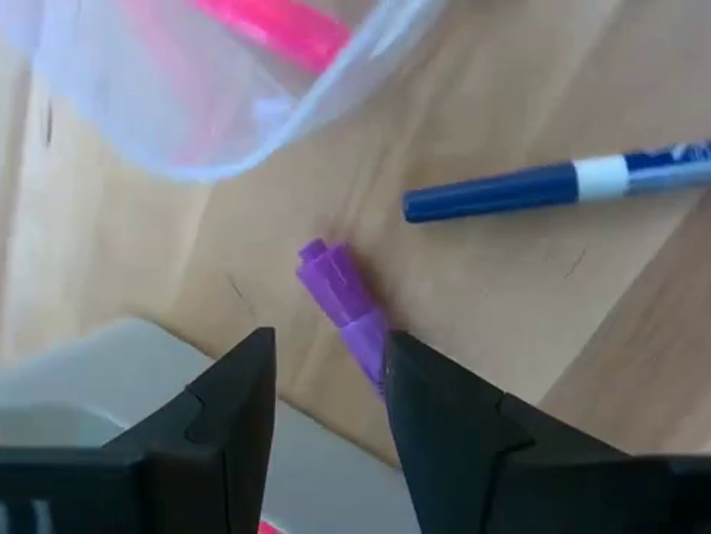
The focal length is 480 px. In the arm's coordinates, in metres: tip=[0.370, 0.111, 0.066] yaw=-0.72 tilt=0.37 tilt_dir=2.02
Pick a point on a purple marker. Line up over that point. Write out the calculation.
Purple marker: at (328, 273)
Where the gripper would land: (381, 295)
Offset right in the image ≈ -0.016 m
Offset up in the image ≈ 0.008 m
Image right, in the arm's axes = (cos(yaw), sin(yaw)) = (cos(-0.72), sin(-0.72)) = (0.752, -0.659)
Image up, in the arm's axes = (-sin(yaw), cos(yaw)) = (0.659, 0.752)
Move = offset right · image right + offset up · image up = -0.016 · (0.752, -0.659) + 0.008 · (0.659, 0.752) = (-0.007, 0.017) m
Goal = tip + move = (0.370, 0.111) + (-0.007, 0.017) = (0.363, 0.128) m
Distance to move = √((-0.007)² + 0.017²) = 0.018 m
Lined up to begin with (within 0.02 m)? 0.018 < 0.02, so yes
